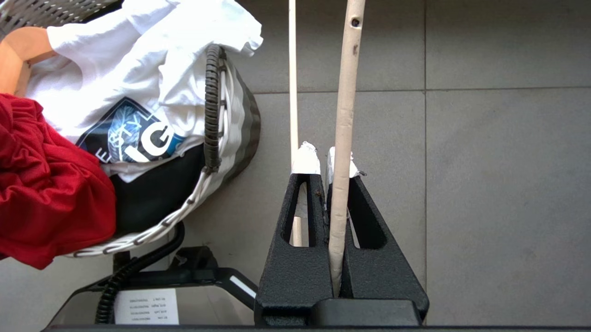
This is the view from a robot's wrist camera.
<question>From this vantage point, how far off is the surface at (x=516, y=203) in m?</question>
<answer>0.663 meters</answer>
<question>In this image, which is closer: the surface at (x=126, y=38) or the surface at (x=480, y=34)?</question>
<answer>The surface at (x=126, y=38)</answer>
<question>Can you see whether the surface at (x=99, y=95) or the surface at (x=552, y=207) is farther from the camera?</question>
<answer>The surface at (x=552, y=207)</answer>
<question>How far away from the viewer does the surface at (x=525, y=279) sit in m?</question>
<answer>0.667 meters</answer>
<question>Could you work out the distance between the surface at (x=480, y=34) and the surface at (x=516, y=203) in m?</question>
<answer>0.378 meters</answer>
